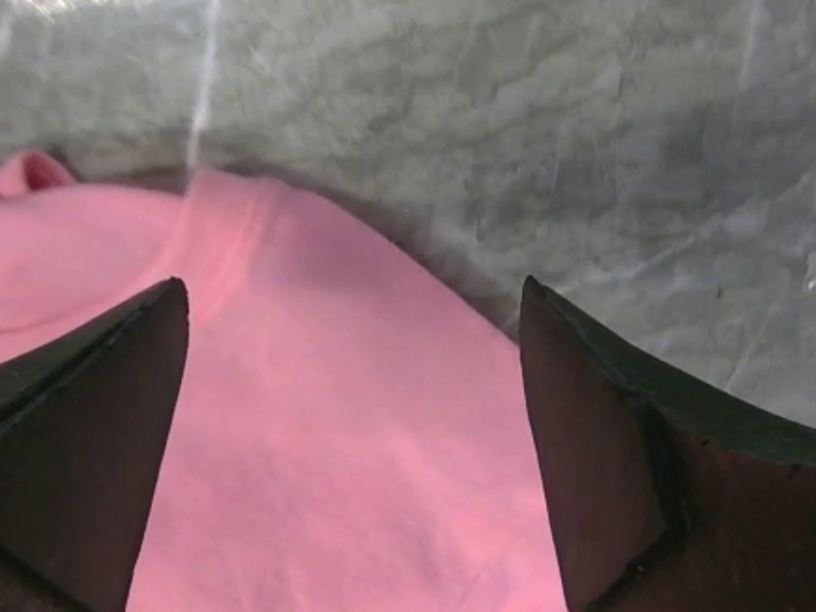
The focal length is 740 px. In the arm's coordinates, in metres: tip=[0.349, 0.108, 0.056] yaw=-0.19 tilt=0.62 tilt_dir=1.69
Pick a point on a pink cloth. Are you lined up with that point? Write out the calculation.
Pink cloth: pixel (350, 500)
Spot straight below the gripper: (385, 245)
Gap right in the image ≈ -0.009 m
Gap up in the image ≈ -0.072 m
Image right, in the arm's axes = (cos(yaw), sin(yaw)) = (cos(-0.19), sin(-0.19)) = (0.982, -0.189)
Image up, in the arm's axes = (-sin(yaw), cos(yaw)) = (0.189, 0.982)
Move = gap right * image right + gap up * image up = -0.009 * (0.982, -0.189) + (-0.072) * (0.189, 0.982) = (-0.022, -0.069) m
Goal = tip + move = (0.349, 0.108) + (-0.022, -0.069) = (0.327, 0.039) m
Length of the move = sqrt((-0.022)^2 + (-0.069)^2) = 0.072 m
Lined up (within 0.02 m)? 0.072 >= 0.02, so no
